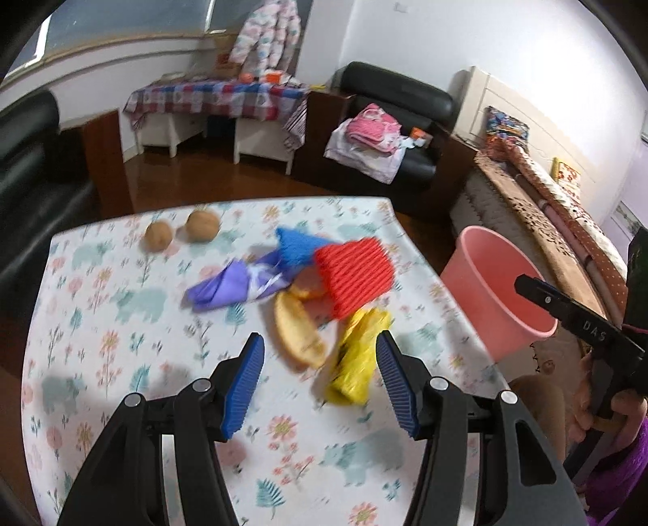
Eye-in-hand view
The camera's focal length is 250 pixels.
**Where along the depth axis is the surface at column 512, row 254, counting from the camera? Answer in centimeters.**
37.8 cm.

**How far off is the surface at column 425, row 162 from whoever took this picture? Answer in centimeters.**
115.0 cm.

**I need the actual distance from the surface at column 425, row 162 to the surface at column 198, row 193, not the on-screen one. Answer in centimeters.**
121.8 cm.

